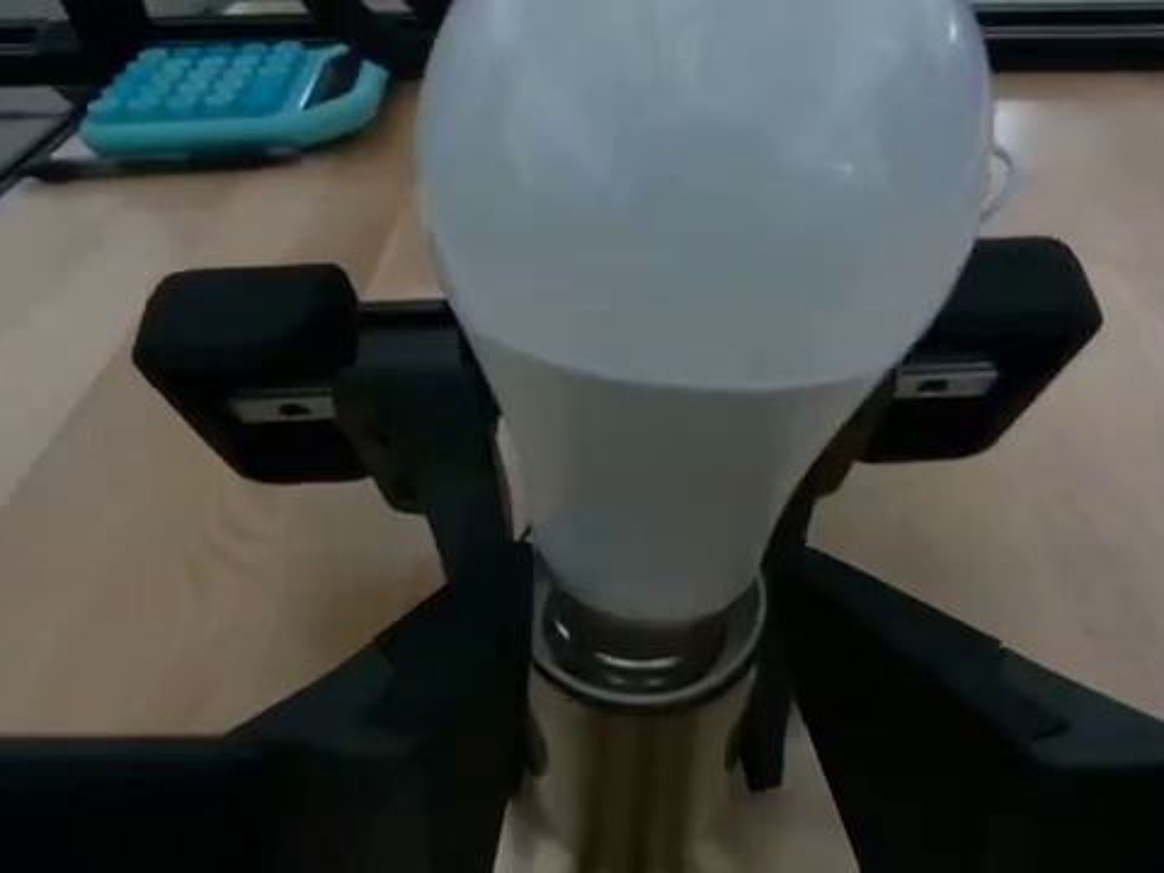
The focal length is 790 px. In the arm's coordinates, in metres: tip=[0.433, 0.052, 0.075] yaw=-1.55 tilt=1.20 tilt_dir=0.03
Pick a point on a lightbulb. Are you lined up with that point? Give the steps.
Lightbulb: pixel (704, 158)
Where the gripper would land if it went straight down: (641, 827)
Error right in the image ~ 0.001 m
Error up in the image ~ -0.013 m, after correcting for the viewing angle (in raw pixels, the point is above the landing spot)
Image right, in the arm's axes = (cos(yaw), sin(yaw)) = (cos(-1.55), sin(-1.55)) = (0.021, -1.000)
Image up, in the arm's axes = (-sin(yaw), cos(yaw)) = (1.000, 0.021)
Move = error right * image right + error up * image up = 0.001 * (0.021, -1.000) + (-0.013) * (1.000, 0.021) = (-0.013, -0.001) m
Target = tip + move = (0.433, 0.052) + (-0.013, -0.001) = (0.420, 0.051) m
Length of the move = sqrt((-0.013)**2 + (-0.001)**2) = 0.013 m
Lined up (within 0.02 m)? 0.013 < 0.02, so yes
